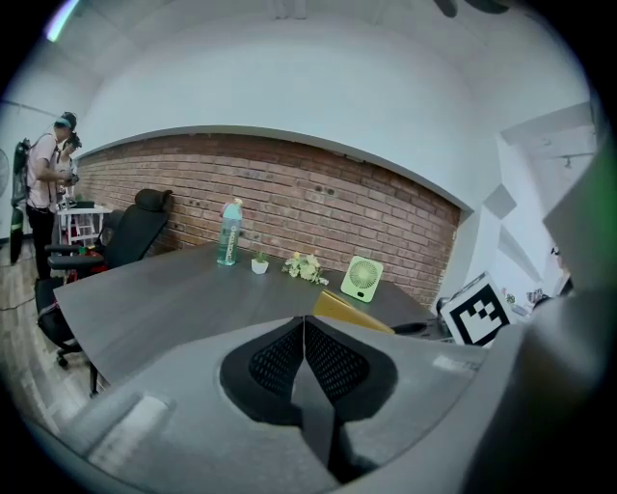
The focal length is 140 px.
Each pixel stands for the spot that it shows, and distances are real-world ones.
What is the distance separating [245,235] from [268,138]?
2.022 ft

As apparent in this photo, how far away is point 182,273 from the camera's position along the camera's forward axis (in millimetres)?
389

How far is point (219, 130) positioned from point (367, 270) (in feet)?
3.685

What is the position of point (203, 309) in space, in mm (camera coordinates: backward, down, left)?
(-285, 150, 244)

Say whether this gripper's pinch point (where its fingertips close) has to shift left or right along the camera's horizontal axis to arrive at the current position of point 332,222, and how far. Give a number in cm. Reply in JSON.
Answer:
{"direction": "right", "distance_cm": 13.7}

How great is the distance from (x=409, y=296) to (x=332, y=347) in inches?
33.56

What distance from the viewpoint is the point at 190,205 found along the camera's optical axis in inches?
31.54

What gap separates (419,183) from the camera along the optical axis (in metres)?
0.761

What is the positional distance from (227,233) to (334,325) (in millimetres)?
568

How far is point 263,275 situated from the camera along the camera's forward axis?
1.861 feet

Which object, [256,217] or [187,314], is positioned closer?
[187,314]

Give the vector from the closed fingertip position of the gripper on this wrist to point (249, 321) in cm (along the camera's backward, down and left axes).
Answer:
(-19.0, 12.2, 14.2)

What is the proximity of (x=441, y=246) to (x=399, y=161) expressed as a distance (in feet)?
2.400

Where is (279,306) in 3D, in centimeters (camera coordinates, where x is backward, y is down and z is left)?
(-39.5, 17.4, 8.1)

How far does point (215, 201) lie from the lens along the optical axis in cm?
80.5

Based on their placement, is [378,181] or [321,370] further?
[378,181]

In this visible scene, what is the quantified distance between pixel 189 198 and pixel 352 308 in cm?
111.8

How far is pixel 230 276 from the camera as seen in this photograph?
0.482 m

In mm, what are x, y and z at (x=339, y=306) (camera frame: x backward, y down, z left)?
(-243, 108, -57)

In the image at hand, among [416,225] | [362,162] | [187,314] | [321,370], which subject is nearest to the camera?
[321,370]

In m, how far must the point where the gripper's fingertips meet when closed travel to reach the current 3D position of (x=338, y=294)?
0.490

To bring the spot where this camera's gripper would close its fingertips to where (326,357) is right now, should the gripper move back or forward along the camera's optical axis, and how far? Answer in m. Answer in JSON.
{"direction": "back", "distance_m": 0.031}

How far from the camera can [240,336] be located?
75 mm

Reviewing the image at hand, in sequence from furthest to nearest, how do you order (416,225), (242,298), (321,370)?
1. (416,225)
2. (242,298)
3. (321,370)

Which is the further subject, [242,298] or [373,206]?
[373,206]

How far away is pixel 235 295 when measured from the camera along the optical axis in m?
0.383

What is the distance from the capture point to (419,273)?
2.979 feet
